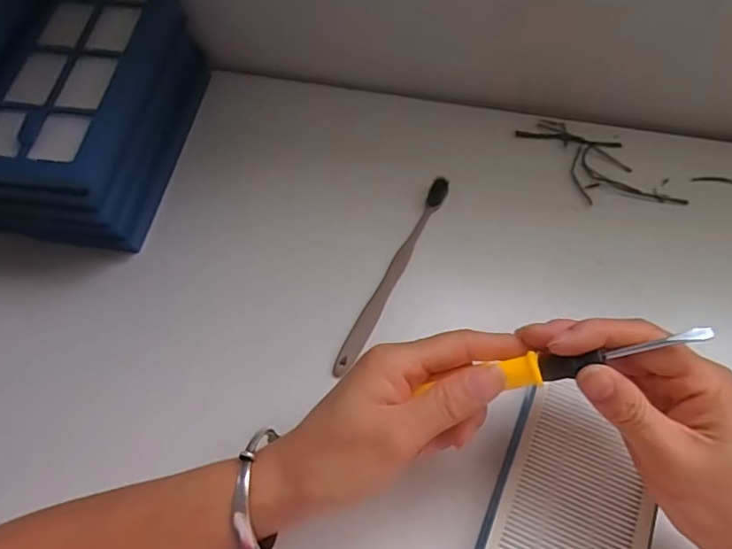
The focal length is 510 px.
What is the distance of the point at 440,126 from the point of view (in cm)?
43.5

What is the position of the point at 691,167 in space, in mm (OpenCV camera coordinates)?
(272, -89, 408)

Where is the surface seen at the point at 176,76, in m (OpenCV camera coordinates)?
(-0.148, -0.155, 0.406)

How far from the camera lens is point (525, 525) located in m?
0.285

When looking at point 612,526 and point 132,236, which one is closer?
point 612,526

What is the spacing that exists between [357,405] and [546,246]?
0.221 meters

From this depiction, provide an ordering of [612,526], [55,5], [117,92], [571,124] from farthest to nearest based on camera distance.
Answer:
[571,124], [55,5], [117,92], [612,526]

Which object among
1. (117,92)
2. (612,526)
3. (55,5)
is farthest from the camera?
(55,5)

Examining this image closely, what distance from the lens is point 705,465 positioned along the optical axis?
0.216 m

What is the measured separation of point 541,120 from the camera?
0.433 meters

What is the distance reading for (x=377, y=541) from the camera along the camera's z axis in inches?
11.83

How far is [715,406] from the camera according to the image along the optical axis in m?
0.221

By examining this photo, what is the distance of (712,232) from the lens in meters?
0.384

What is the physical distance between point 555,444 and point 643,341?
0.105 meters

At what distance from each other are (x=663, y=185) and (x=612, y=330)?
0.771 ft

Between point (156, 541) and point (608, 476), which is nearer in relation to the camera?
point (156, 541)

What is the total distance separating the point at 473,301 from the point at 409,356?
0.135m

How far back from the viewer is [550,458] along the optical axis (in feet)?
0.982

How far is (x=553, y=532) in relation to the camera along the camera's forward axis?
28.2 centimetres

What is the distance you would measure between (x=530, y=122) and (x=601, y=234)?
0.120 meters

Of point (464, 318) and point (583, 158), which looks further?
point (583, 158)

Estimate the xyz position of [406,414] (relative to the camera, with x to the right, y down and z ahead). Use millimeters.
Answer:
(19, 64, 232)

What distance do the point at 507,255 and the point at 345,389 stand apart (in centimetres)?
19.3
